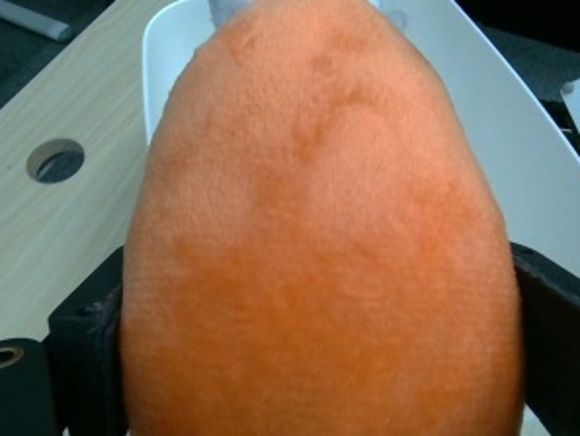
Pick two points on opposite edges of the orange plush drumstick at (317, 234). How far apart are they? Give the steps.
Physical size ≈ 6.3 cm
Opposite edges: (129, 234), (504, 234)
Apparent size = 504 − 129 = 375 px
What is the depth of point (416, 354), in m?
0.062
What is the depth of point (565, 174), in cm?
20.2
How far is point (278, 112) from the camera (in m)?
0.066
